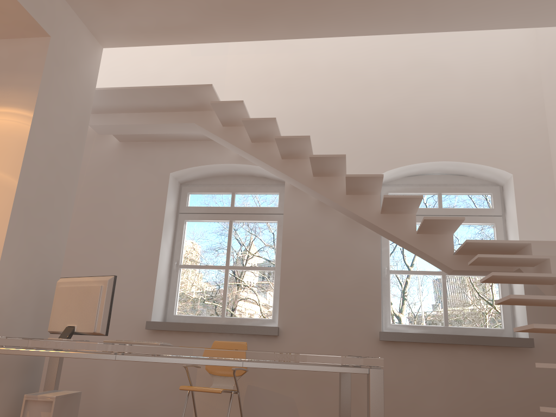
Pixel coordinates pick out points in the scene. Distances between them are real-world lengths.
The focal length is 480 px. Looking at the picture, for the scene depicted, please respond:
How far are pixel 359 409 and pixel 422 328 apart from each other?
3.41 feet

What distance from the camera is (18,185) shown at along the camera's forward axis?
3.37m

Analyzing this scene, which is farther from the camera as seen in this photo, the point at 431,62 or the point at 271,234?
the point at 271,234

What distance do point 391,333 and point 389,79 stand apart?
9.00 ft

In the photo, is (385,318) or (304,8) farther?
(385,318)

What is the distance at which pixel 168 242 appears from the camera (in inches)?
210

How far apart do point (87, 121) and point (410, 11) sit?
9.43ft

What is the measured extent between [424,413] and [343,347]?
0.90m

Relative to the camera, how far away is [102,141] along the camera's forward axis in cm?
562

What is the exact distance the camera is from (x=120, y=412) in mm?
4661

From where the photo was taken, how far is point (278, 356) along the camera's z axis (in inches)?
104

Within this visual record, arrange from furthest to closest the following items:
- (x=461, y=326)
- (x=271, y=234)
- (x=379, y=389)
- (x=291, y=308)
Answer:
(x=271, y=234)
(x=461, y=326)
(x=291, y=308)
(x=379, y=389)

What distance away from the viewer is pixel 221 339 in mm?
4734

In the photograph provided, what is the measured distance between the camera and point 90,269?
203 inches

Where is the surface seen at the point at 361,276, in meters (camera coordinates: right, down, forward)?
(0.82, 0.66, 4.73)

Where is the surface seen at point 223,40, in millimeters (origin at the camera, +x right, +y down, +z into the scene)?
(-482, -1494, 4296)

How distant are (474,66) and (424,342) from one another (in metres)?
2.99

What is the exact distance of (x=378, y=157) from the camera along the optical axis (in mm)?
5075

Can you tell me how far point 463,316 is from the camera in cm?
645

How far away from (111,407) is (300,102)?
372 centimetres

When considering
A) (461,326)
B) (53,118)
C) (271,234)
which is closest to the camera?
(53,118)

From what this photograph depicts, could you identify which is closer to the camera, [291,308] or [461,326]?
[291,308]

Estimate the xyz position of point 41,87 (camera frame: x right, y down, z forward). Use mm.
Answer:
(-1772, -909, 3608)
